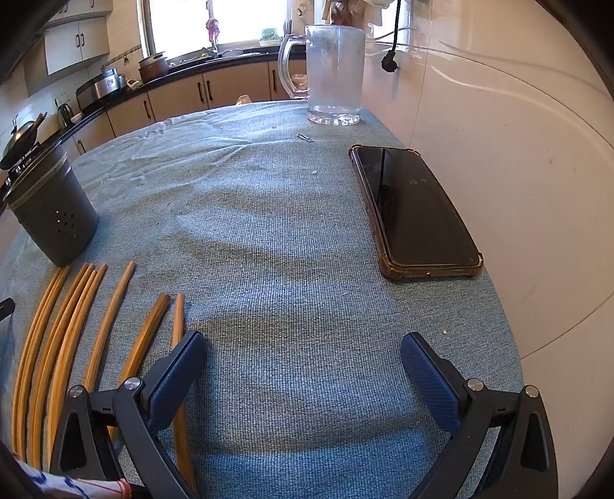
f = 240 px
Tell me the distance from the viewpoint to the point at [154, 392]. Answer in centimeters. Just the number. 6.1
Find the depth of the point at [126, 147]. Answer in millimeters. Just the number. 294
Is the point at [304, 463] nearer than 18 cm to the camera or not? Yes
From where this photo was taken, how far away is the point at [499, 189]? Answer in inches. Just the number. 8.1
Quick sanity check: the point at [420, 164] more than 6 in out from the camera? Yes
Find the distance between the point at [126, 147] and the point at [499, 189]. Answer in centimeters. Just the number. 58.2
